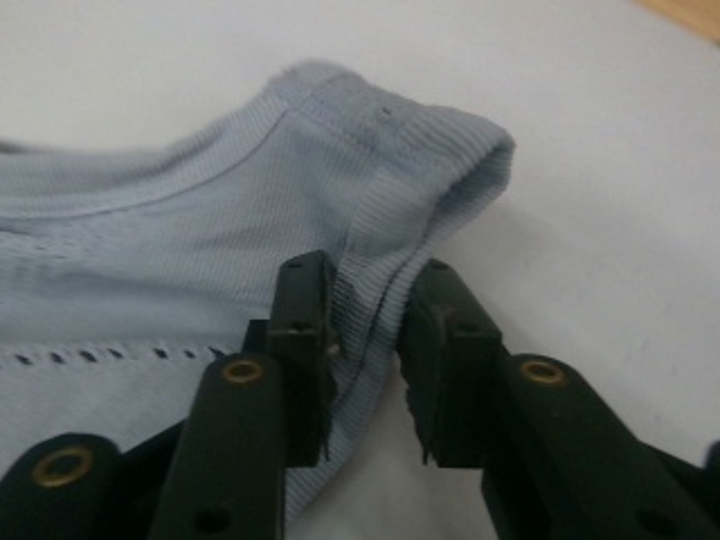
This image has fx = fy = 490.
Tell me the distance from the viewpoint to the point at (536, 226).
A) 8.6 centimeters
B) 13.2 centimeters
B
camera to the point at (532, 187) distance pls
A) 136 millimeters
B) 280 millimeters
A
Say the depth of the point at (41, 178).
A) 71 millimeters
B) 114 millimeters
B
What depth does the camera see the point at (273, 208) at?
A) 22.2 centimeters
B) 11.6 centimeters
B
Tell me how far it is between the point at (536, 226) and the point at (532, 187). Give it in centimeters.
1.1 centimeters
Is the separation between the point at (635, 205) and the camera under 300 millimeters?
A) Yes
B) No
A
